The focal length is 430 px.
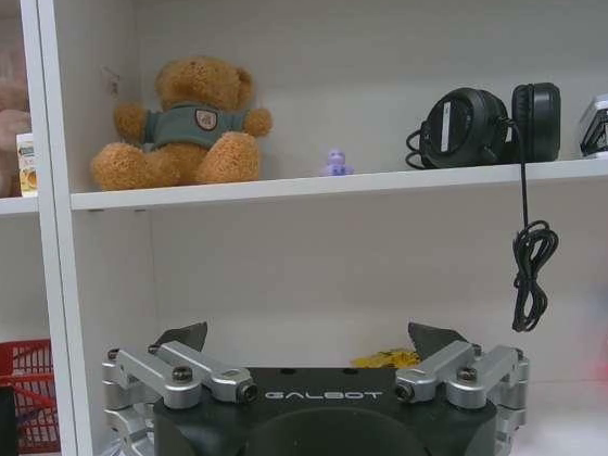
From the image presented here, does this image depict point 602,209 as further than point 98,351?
Yes

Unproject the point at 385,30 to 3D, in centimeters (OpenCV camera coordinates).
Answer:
(13.2, -32.0, 69.5)

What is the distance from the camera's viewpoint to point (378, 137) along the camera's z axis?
70.3 centimetres

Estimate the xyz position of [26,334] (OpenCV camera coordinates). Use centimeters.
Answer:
(-49.1, 18.9, 72.5)

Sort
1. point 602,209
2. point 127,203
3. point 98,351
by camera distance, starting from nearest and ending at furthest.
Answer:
1. point 127,203
2. point 98,351
3. point 602,209

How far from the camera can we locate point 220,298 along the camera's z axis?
0.718 m

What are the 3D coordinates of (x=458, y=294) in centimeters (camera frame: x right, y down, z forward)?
(25.5, 11.1, 70.9)

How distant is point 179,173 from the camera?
0.565 m

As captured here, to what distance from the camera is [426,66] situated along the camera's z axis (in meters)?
0.697

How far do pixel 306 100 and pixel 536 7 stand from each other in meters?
0.394

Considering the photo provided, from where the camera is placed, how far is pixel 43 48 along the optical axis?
0.469 m

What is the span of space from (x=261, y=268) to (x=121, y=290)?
225 millimetres

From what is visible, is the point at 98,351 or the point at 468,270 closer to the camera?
the point at 98,351

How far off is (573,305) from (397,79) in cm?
46.8

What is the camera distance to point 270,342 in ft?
2.366

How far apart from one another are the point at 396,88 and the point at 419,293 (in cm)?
33.9

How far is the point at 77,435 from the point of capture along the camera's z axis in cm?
48.5

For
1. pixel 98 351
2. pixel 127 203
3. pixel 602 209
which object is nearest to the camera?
pixel 127 203

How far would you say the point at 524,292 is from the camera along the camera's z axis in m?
0.464

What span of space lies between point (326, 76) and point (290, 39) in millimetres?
85

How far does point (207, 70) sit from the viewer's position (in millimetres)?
593

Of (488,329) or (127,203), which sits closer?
(127,203)

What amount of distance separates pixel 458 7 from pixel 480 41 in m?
0.066
